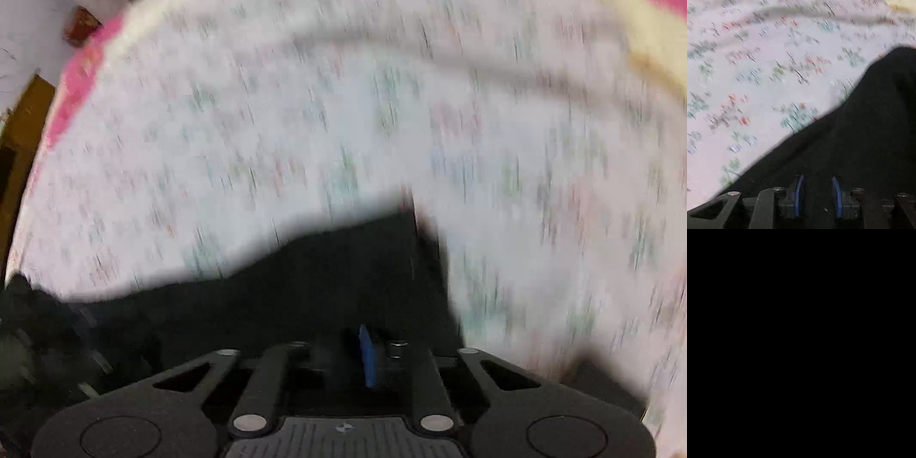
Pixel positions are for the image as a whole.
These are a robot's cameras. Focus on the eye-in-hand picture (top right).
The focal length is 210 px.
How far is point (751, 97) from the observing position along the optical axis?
0.743 feet

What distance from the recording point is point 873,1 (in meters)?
0.42

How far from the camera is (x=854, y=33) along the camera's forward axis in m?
0.32

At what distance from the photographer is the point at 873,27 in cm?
34.8

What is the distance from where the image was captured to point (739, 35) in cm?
30.0

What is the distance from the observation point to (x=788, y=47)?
0.29 m

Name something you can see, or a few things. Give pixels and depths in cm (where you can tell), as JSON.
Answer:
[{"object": "floral sheet", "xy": [720, 64], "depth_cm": 25.7}, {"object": "black pants", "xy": [866, 127]}]

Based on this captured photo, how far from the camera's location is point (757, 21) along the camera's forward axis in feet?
1.09

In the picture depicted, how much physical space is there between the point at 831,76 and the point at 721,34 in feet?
0.64

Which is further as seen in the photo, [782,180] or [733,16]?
[733,16]

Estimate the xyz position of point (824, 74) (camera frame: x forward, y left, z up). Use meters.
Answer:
(0.256, -0.028, 0.051)

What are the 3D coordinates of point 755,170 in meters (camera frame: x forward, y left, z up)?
(0.162, 0.039, -0.046)

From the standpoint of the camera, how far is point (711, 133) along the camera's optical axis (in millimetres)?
192

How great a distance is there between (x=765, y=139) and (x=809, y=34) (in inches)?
7.74

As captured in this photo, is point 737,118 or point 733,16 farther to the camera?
point 733,16

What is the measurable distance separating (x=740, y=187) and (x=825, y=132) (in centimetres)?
8.8

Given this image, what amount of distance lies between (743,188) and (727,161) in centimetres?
3.5

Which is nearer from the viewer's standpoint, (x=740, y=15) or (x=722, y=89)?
(x=722, y=89)
